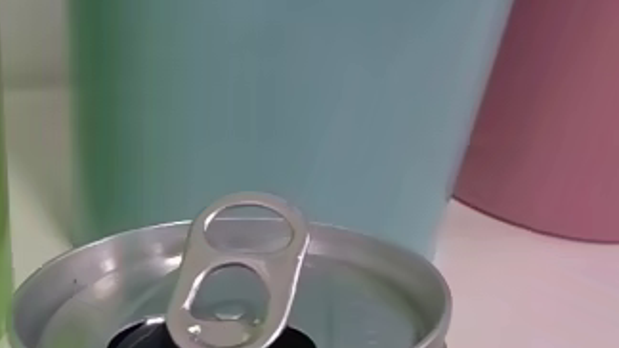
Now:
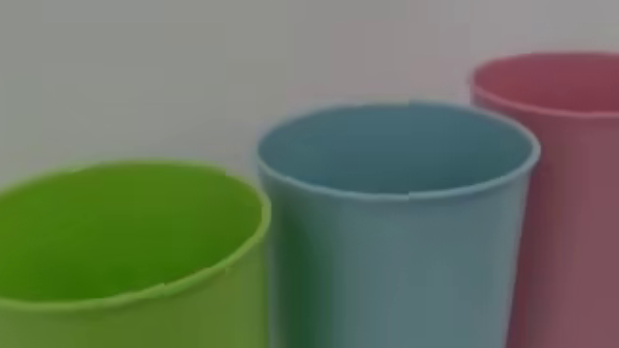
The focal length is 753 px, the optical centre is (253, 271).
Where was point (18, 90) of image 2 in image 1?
out of view
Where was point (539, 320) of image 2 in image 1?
[549, 95]
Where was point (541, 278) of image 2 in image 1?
[571, 11]
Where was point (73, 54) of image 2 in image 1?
out of view
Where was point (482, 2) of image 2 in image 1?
out of view
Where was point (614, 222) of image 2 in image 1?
out of view
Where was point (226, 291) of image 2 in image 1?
out of view
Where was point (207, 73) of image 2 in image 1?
out of view
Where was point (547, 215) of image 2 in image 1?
out of view
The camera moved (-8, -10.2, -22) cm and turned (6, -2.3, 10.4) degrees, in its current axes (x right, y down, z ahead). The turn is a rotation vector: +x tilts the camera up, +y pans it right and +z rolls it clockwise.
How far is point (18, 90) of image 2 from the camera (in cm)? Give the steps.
Match in image 1: out of view, so can't triangulate
Depth ≈ 48.8 cm
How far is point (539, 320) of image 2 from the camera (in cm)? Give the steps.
Match in image 1: (549, 95)
Lens distortion: small
With the camera's turn undone = (549, 95) rotated by (-6, 2.3, -10.4) degrees = (548, 121)
Shift in y = 121 − 320 = -199 px
Pixels from centre = 121 − 271 = -150 px
Depth = (focal length × move down − pixels from centre × move ahead) ÷ shift = (753 × (-10.2) − (-150) × (-22)) ÷ (-199) = (-7680.6 − 3300) ÷ (-199) = -10980.6 ÷ (-199) = 55.2 cm
